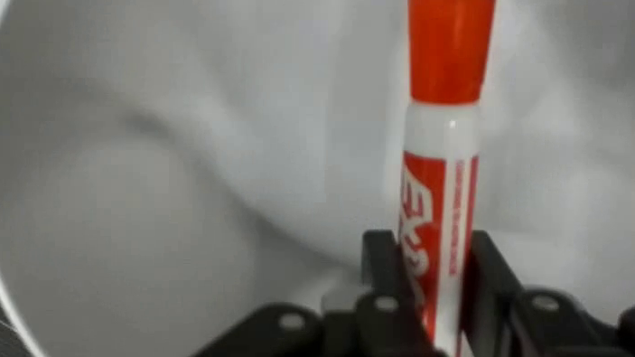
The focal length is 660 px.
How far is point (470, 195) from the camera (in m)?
0.15
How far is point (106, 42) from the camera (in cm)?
15.3
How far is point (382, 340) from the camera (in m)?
0.11
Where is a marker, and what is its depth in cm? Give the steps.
Position in the image: (440, 138)
Opposite edges: (402, 161), (477, 169)
Apparent size = sqrt((477 - 402)^2 + (169 - 161)^2) = 75 px
True size: about 1.6 cm
Depth = focal length * true size / apparent size = 660 * 1.6 / 75 = 14.1 cm
